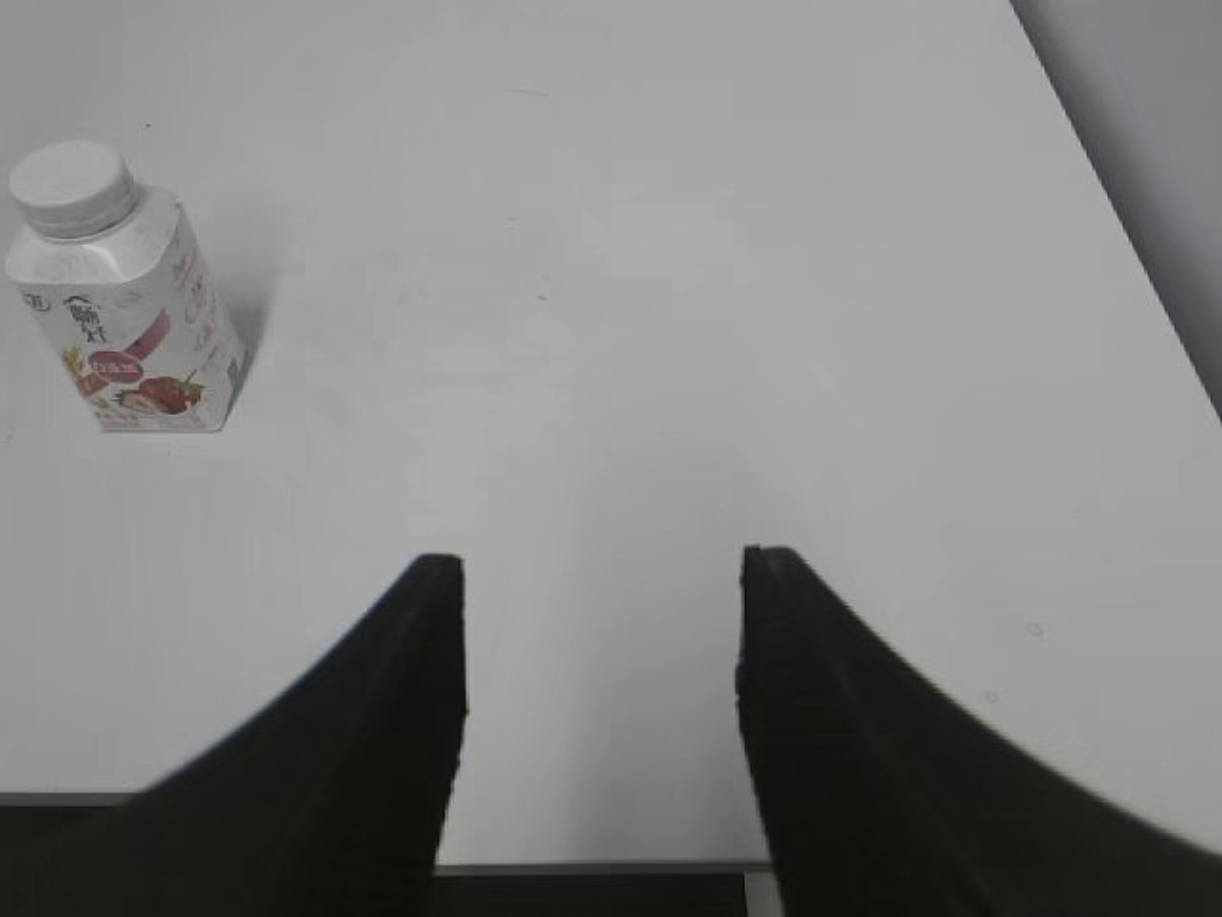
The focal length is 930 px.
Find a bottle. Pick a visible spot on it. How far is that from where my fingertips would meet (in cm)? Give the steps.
Where the fingertips would meet: pixel (606, 620), depth ≈ 12.1 cm
Bottle: pixel (125, 308), depth ≈ 35.5 cm
Forward = object depth - fingertip depth = 35.5 - 12.1 = 23.4 cm
Right of the fingertips ≈ -18.3 cm
Down from the fingertips ≈ -6.9 cm
Distance = √(forward² + right² + down²) = √(23.4² + (-18.3)² + (-6.9)²) = 30.5 cm
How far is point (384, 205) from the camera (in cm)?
51.6
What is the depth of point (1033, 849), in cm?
6.2
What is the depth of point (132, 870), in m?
0.060
